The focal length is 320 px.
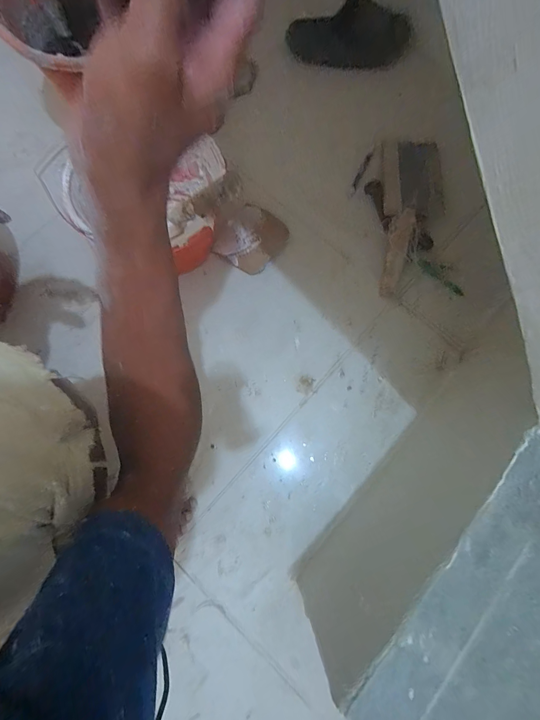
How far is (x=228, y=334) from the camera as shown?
1.941ft

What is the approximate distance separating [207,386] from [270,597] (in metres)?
0.35

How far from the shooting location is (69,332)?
1.928ft

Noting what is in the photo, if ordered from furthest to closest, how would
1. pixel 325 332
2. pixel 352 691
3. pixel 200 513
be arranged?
1. pixel 325 332
2. pixel 200 513
3. pixel 352 691

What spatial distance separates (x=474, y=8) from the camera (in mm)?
148

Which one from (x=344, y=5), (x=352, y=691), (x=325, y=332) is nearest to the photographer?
(x=352, y=691)

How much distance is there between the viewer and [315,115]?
25.89 inches

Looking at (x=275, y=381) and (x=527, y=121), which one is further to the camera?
(x=275, y=381)

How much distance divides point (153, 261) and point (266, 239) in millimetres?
452

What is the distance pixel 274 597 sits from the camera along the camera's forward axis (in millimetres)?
492

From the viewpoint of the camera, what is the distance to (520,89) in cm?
16.1

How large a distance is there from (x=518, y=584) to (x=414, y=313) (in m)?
0.44

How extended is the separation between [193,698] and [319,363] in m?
0.54

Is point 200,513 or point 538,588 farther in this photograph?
point 200,513

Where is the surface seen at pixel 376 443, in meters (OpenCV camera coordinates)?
(0.184, 0.144, 0.547)

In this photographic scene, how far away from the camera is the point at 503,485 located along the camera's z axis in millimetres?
308

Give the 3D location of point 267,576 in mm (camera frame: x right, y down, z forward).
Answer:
(-4, 340, 499)

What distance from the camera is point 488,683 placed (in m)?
0.26

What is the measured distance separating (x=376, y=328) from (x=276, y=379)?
0.21 metres

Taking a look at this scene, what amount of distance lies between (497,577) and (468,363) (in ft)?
1.26

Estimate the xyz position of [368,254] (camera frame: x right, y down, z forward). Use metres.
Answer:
(0.195, -0.208, 0.629)

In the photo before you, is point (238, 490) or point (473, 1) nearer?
point (473, 1)

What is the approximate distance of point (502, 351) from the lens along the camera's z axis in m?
0.57
